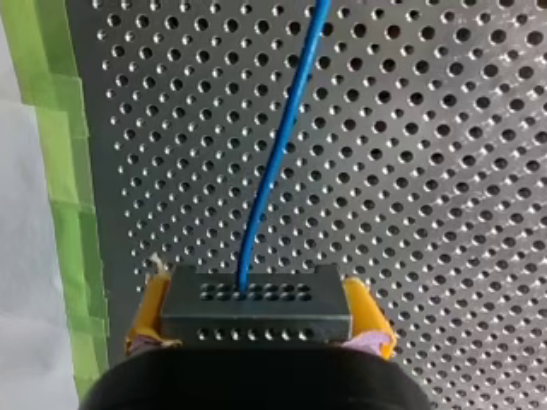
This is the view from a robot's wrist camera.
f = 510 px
### How far away from the viewer does the spot at pixel column 255, row 139 sit, in cm? Tell me briefly.
About 36.9cm.

### Quick one: depth of the spot at pixel column 156, row 123, in cm? Tell me briefly.
About 37.5cm from the camera.

### In this picture, how far from the camera is the spot at pixel column 311, row 163, in cm? Answer in a sentence.
The depth is 37.2cm.

